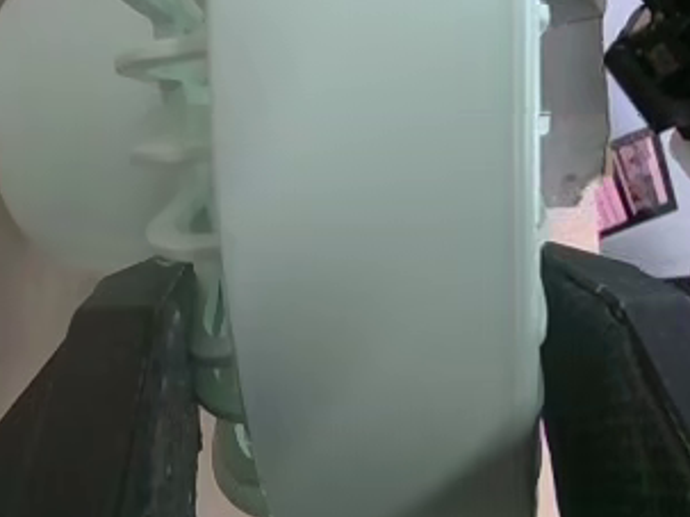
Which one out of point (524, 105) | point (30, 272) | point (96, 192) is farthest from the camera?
point (30, 272)

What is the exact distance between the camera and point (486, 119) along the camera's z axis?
0.070 metres

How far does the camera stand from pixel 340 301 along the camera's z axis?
7.5 centimetres

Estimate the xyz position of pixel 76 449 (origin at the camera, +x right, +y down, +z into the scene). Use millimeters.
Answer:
(-19, 14, 64)

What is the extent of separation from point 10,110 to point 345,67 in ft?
0.263

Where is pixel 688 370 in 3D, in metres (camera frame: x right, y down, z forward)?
(0.026, 0.008, 0.068)

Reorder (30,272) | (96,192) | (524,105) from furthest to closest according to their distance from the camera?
(30,272) > (96,192) > (524,105)

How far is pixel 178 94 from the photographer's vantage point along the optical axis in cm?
7.9

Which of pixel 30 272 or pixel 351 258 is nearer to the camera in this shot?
pixel 351 258

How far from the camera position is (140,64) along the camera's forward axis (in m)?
0.081

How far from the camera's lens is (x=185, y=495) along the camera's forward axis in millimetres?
79

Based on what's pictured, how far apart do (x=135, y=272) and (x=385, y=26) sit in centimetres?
3.3

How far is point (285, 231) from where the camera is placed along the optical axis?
7.4 cm

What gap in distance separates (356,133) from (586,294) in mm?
25

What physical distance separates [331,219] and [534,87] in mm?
19

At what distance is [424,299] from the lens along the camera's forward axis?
73 mm

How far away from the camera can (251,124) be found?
0.072 m

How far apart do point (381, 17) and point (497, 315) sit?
0.084ft

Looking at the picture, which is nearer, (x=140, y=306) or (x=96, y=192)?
(x=140, y=306)

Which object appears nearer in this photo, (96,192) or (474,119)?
(474,119)

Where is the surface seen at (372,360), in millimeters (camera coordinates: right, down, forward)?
(2, 9, 76)

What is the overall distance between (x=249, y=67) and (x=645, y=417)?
4.1 centimetres

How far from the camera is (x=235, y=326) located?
0.077 metres
